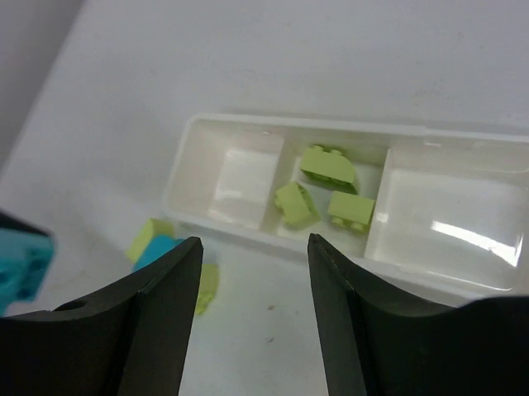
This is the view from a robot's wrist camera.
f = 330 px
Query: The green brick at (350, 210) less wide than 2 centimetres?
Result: no
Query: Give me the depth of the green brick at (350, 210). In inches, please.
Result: 9.5 inches
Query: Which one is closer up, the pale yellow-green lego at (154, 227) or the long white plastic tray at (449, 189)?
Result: the long white plastic tray
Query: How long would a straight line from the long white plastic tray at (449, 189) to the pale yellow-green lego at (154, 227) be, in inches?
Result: 10.5 inches
